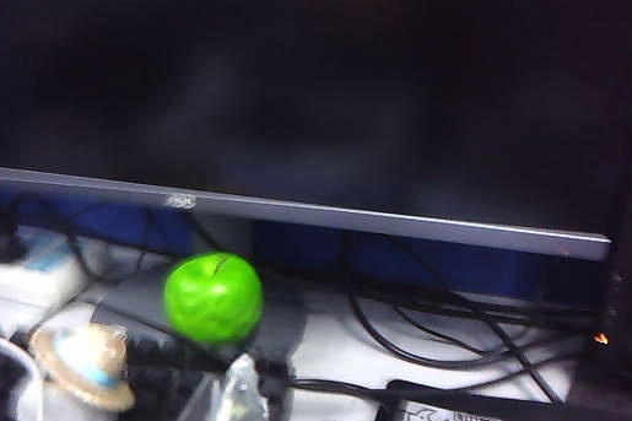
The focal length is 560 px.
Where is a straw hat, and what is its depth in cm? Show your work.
Location: (84, 360)
Edges: (78, 328), (85, 401)
Size in the image = √((85 − 78)² + (401 − 328)²) = 73 px
True size ≈ 4.6 cm
Distance from the camera = focal length × true size / size in the image = 560 × 4.6 / 73 = 35.3 cm
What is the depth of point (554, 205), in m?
0.37
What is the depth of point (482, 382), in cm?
45.0
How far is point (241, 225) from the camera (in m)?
0.55
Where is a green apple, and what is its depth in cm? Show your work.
Location: (214, 287)
Edges: (165, 297), (262, 297)
Size in the image = 262 − 165 = 97 px
True size ≈ 7.7 cm
Distance from the camera = focal length × true size / size in the image = 560 × 7.7 / 97 = 44.5 cm
